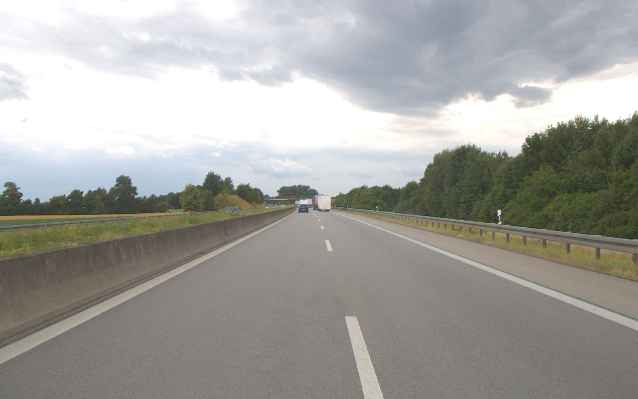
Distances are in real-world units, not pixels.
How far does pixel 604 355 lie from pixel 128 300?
6.91 m

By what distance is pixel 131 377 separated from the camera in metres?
5.48

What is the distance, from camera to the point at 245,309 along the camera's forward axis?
9016 mm

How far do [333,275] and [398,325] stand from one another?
5606 mm

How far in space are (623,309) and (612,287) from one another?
269 centimetres

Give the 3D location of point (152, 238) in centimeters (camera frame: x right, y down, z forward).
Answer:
(-375, 84, 1402)

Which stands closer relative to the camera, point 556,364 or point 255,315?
point 556,364

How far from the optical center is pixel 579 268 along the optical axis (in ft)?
49.4

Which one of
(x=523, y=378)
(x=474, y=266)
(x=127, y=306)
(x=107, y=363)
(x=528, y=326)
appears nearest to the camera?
(x=523, y=378)

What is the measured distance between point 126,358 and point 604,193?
6322 centimetres

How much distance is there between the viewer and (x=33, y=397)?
16.2 ft

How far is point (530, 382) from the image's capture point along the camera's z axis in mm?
5353

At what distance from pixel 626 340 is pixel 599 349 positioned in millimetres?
578

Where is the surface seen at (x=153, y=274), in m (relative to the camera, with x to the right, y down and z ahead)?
(-3.52, 1.52, 13.25)

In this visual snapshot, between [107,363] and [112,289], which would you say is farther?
[112,289]

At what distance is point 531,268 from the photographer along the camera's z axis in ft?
49.4

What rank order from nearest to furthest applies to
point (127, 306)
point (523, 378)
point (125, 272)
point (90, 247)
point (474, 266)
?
point (523, 378) < point (127, 306) < point (90, 247) < point (125, 272) < point (474, 266)

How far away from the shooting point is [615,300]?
9.93 metres

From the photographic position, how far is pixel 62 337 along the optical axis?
708 centimetres

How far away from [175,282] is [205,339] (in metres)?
5.38

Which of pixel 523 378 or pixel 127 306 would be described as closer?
pixel 523 378

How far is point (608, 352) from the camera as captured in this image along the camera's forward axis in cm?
643

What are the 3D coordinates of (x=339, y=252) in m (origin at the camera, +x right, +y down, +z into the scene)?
(0.65, 1.59, 19.43)
